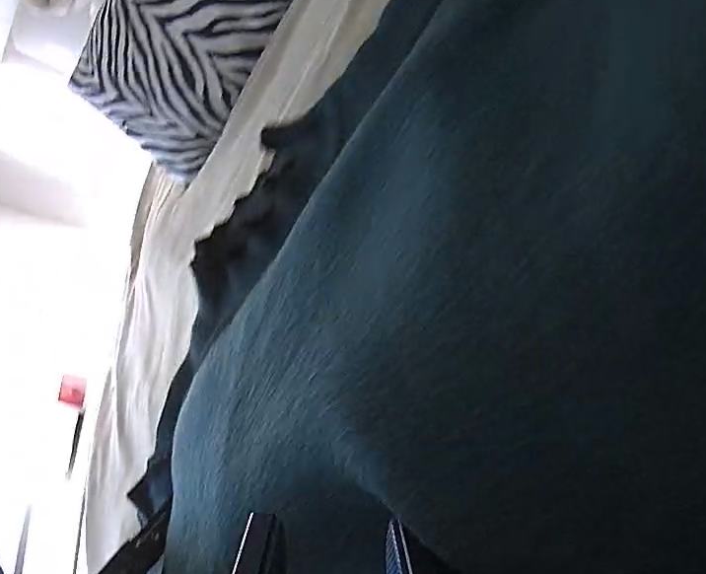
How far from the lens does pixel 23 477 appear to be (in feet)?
7.734

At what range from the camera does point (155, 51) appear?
0.718m

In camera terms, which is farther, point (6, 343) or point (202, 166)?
point (6, 343)

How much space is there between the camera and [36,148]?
201.3 cm

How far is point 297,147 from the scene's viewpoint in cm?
31.4

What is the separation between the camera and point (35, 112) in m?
1.899

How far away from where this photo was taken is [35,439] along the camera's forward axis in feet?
7.956

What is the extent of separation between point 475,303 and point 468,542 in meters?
0.051

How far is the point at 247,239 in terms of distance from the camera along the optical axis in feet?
1.102

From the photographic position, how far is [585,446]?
0.094 m

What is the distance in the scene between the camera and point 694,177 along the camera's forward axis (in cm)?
9.6

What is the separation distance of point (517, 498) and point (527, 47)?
0.122 metres

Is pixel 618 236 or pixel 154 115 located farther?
pixel 154 115

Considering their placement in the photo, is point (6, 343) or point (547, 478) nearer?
point (547, 478)

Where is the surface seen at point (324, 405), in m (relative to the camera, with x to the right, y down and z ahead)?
(-0.008, 0.032, 0.165)

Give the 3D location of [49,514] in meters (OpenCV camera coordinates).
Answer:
(-1.325, 0.949, 2.277)

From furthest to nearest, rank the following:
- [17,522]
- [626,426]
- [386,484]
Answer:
[17,522] → [386,484] → [626,426]

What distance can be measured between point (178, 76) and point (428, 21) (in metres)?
0.590

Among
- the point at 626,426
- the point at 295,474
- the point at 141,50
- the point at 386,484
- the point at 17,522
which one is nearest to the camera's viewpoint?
the point at 626,426

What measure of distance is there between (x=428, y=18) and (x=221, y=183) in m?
0.398

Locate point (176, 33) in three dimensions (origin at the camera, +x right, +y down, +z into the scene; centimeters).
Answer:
(-21.5, -32.4, 69.5)

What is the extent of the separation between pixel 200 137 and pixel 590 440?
760 millimetres

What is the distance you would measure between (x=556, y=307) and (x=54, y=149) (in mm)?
2279
